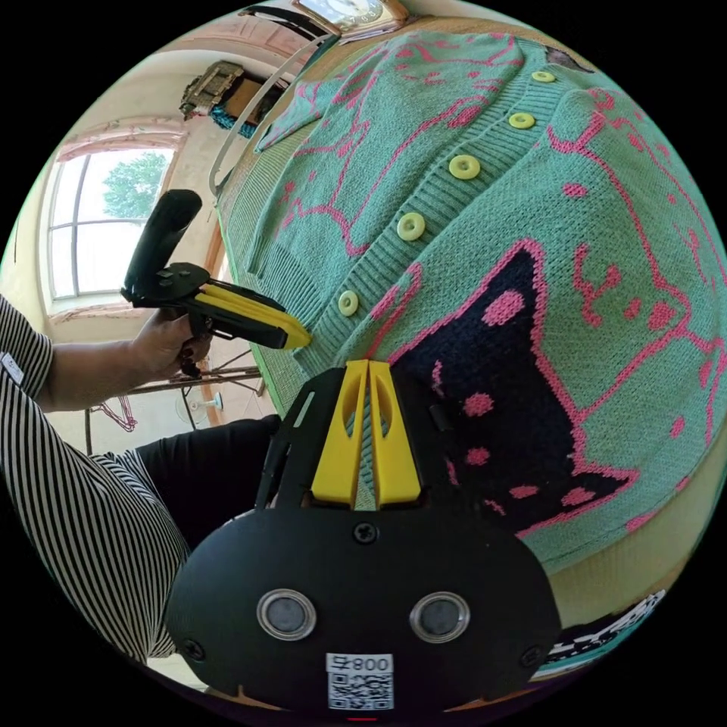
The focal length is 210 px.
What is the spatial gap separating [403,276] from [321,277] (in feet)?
0.33

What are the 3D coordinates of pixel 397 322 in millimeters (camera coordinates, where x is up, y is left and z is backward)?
(33, -22, -146)

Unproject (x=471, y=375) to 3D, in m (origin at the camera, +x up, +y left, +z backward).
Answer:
(-0.003, -0.061, -0.115)

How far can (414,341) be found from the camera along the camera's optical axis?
0.14m

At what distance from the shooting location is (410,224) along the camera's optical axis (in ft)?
0.42

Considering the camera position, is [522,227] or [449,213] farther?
[449,213]

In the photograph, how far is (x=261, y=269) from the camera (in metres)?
0.28

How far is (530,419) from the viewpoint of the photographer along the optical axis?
9.6cm

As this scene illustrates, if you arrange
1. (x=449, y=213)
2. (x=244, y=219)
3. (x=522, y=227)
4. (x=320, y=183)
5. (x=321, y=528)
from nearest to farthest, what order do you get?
(x=321, y=528)
(x=522, y=227)
(x=449, y=213)
(x=320, y=183)
(x=244, y=219)

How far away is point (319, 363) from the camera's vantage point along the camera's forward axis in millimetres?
204

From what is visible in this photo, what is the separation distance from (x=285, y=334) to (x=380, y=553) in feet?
0.55

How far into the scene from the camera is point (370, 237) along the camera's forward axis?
155 mm

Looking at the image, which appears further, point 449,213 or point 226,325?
point 226,325

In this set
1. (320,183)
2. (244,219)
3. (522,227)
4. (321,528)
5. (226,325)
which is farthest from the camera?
(244,219)

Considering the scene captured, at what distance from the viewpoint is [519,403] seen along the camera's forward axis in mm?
99

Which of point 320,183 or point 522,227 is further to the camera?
point 320,183

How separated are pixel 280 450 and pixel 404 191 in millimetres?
185

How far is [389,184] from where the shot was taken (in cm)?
13.3

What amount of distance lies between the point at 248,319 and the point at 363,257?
0.10 meters

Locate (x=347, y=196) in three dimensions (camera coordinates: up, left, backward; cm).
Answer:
(17.3, 2.0, -17.2)

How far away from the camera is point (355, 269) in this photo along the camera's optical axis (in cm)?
16.5

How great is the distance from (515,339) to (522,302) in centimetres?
2.0

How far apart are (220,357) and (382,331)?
2777 mm
